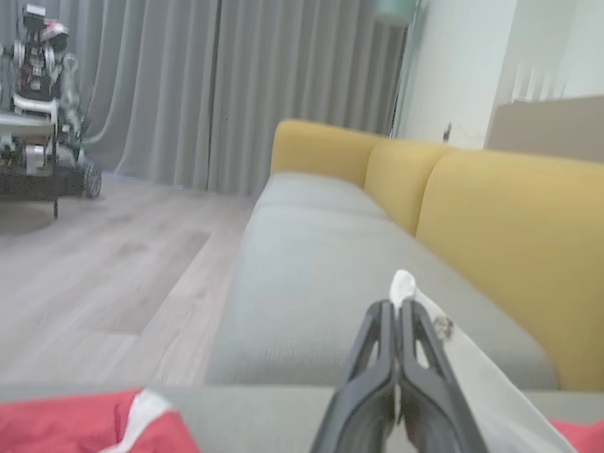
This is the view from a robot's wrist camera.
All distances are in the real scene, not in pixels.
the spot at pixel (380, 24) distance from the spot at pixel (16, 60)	242.5 cm.
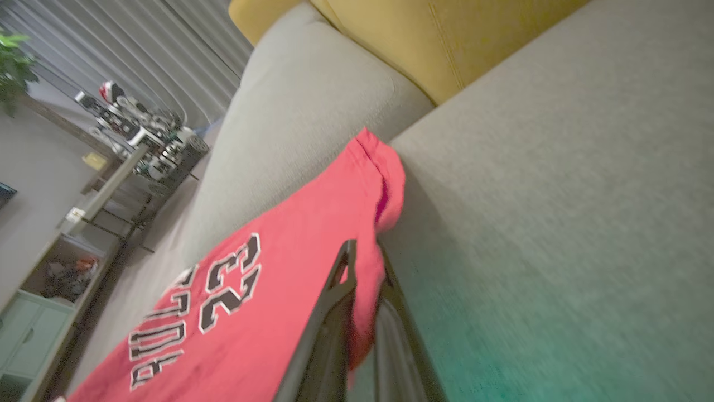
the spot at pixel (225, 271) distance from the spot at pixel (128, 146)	287.1 cm.
